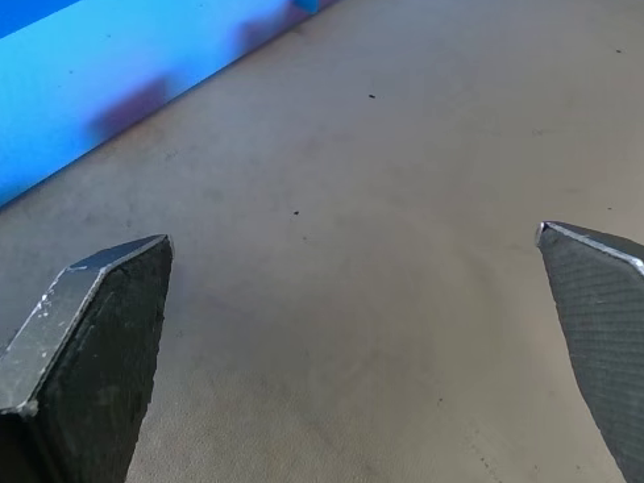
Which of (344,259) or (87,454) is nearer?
(87,454)

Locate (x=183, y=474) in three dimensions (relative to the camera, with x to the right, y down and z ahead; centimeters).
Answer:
(-2.5, 4.3, 9.6)

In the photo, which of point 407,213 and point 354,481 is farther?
point 407,213

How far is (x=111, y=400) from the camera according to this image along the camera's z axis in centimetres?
7.1

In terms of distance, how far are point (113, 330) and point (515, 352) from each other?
83 millimetres

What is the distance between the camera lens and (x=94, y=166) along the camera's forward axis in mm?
139

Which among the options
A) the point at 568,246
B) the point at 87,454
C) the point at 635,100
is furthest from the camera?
the point at 635,100

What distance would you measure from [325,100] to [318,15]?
4.5 centimetres

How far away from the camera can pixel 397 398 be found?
0.355 feet

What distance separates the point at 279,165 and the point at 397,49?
0.205ft

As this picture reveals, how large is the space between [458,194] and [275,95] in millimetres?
61

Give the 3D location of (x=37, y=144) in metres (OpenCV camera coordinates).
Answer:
(-0.072, -0.025, 0.129)

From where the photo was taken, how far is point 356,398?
0.353 feet

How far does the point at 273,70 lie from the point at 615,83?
0.11m

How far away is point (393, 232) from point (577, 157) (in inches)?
2.39

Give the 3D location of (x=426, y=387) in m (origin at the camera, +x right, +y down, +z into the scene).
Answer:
(0.022, 0.030, 0.110)

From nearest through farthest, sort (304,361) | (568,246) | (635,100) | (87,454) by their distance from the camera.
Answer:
(87,454) → (568,246) → (304,361) → (635,100)

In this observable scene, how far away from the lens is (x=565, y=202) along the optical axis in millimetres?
138

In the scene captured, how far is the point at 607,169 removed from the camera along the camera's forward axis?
0.474 ft

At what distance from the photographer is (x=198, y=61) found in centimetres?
15.1

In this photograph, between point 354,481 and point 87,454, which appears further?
point 354,481

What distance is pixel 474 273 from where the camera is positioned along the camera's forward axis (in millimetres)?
125

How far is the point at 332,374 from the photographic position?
4.32 inches
